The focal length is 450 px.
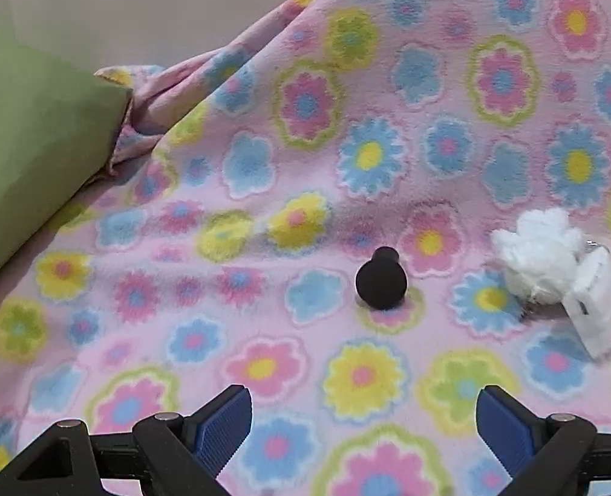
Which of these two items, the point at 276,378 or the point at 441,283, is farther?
the point at 441,283

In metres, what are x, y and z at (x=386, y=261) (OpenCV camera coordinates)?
(0.059, 0.010, 0.329)

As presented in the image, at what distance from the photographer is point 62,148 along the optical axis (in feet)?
1.24

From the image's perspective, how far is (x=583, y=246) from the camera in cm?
29.3

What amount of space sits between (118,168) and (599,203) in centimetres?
49.3

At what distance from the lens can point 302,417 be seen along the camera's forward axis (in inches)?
9.94

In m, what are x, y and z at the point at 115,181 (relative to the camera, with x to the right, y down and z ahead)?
(-0.213, -0.076, 0.467)

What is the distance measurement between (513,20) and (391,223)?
8.65 inches

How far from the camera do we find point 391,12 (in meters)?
0.36

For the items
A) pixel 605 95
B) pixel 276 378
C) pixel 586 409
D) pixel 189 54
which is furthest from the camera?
pixel 189 54

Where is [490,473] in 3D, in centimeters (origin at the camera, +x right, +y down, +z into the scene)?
(9.2, 11.5, 19.4)

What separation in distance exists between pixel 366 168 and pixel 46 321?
30.1 centimetres

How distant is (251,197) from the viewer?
419 mm

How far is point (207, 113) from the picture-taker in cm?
41.9

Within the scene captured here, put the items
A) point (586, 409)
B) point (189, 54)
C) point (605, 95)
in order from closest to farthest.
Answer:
1. point (586, 409)
2. point (605, 95)
3. point (189, 54)

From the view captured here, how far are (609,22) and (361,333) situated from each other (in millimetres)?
363

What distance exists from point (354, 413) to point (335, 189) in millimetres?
205

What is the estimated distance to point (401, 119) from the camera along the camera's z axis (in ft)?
1.26

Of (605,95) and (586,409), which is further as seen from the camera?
(605,95)

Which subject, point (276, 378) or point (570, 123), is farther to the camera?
point (570, 123)

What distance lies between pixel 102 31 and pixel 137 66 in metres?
0.07

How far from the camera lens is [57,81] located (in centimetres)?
40.2

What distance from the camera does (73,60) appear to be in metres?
0.48
